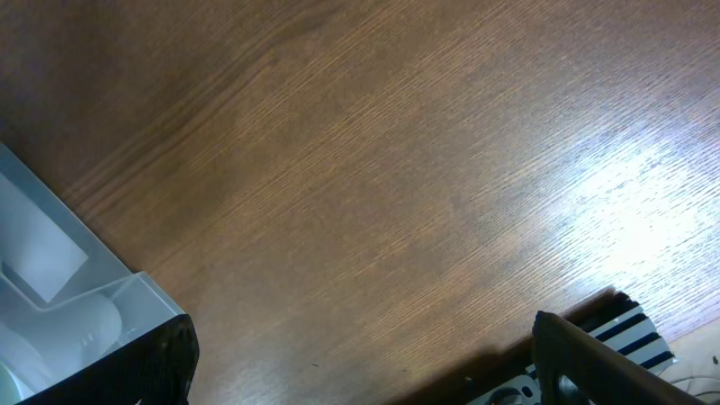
1. Estimate how far from the lens pixel 360,104 is. Give it in inches. Return JSON.
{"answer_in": 11.4}
2. Checking: how far is pixel 468,136 from my camera right now (inches)? Return JSON.
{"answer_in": 11.3}
3. Tell me the distance from the viewpoint to pixel 705,286. Give it in inches. Return JSON.
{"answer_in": 11.6}
4. Depth-wise, which is further back, pixel 137,376 or pixel 261,182? Return JSON.
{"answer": "pixel 261,182"}
5. From the camera, how far is pixel 624,240 (inches)? Return JSON.
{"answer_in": 11.5}
6. Please tell me the depth of pixel 359,43 as seen from the camera. Give it in inches. Return JSON.
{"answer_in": 11.1}
